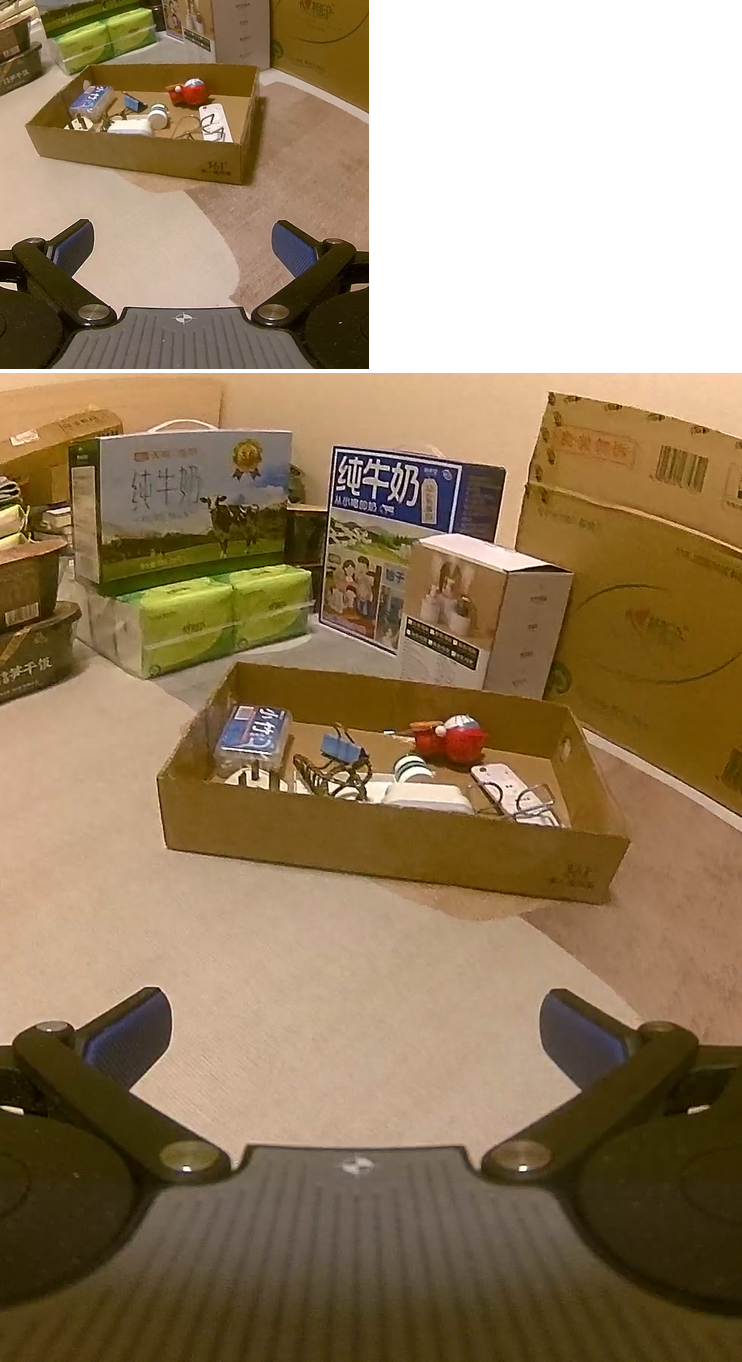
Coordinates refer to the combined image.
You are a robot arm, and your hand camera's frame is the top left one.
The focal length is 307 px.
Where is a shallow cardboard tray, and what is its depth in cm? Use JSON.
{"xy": [143, 153], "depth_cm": 39.3}
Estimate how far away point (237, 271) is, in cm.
29.2
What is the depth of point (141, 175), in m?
0.416
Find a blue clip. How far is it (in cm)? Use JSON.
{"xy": [134, 102], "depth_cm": 53.2}
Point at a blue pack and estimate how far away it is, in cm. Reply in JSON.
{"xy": [91, 101], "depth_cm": 53.0}
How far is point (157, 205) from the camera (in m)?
0.374
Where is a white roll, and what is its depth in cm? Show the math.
Position in the image: (159, 114)
Edges: (153, 105), (164, 128)
Apparent span = √((164 - 153)² + (128 - 105)²) = 25 px
Actual span ≈ 4.0 cm
Depth = focal length × actual span / apparent span = 307 × 4.0 / 25 = 49.1 cm
